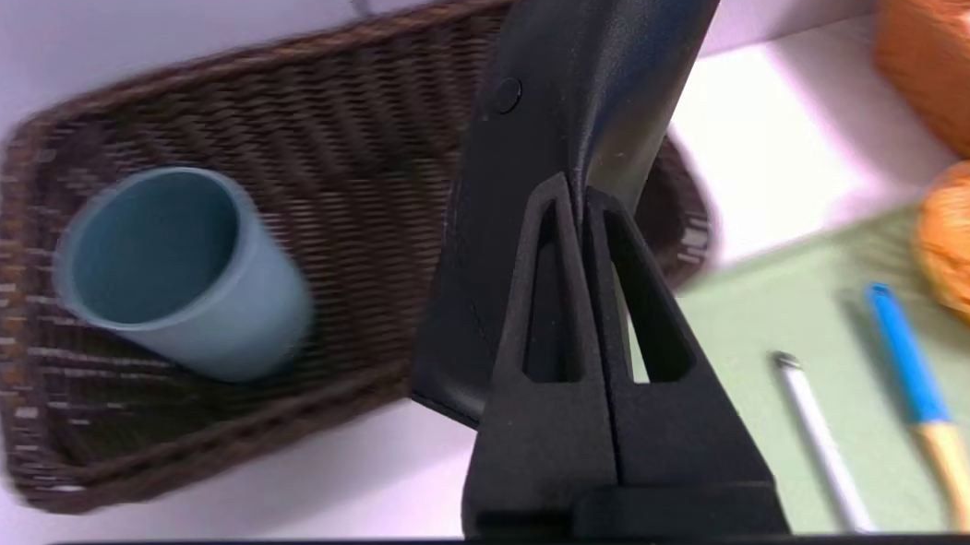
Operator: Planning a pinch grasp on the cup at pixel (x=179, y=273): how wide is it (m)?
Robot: 0.075
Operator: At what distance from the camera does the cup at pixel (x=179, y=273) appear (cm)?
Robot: 28.5
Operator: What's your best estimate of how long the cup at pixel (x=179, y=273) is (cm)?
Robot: 11.9
